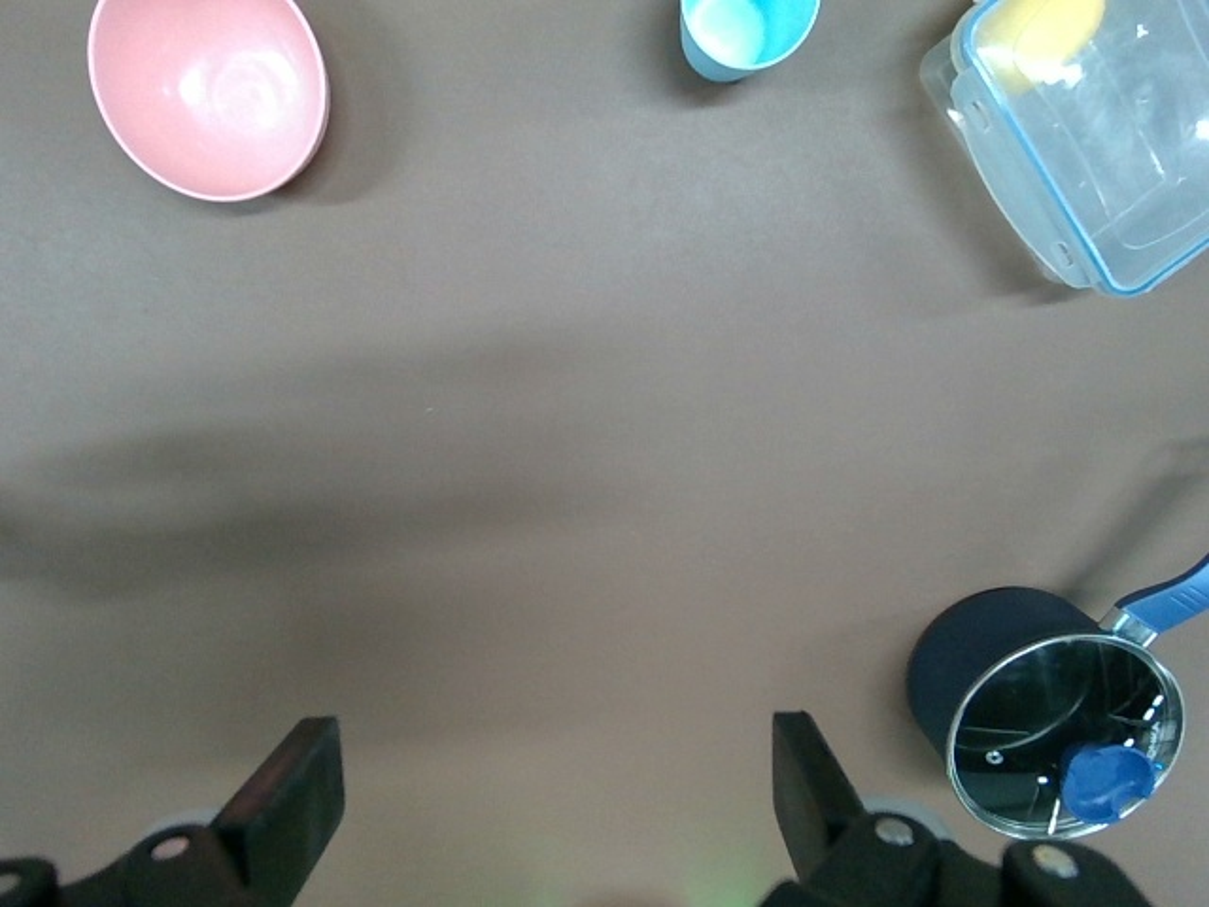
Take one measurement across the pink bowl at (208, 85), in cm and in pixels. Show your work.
Physical size ≈ 13.5 cm
Edge pixels: (97, 101), (327, 101)
Apparent size = 327 - 97 = 230 px
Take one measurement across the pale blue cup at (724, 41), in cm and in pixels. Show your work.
Physical size ≈ 6.9 cm
Edge pixels: (682, 41), (801, 41)
Apparent size = 801 - 682 = 119 px
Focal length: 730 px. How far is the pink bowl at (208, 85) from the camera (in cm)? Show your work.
Distance = focal length · physical size / apparent size = 730 · 13.5 / 230 = 42.8 cm
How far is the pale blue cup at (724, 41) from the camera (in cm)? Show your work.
Distance = focal length · physical size / apparent size = 730 · 6.9 / 119 = 42.3 cm
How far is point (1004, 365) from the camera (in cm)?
53.0
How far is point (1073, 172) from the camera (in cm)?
43.7
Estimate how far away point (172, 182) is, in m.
0.451
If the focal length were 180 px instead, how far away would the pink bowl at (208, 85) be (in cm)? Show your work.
Distance = focal length · physical size / apparent size = 180 · 13.5 / 230 = 10.6 cm
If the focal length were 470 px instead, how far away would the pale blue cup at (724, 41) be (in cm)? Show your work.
Distance = focal length · physical size / apparent size = 470 · 6.9 / 119 = 27.3 cm
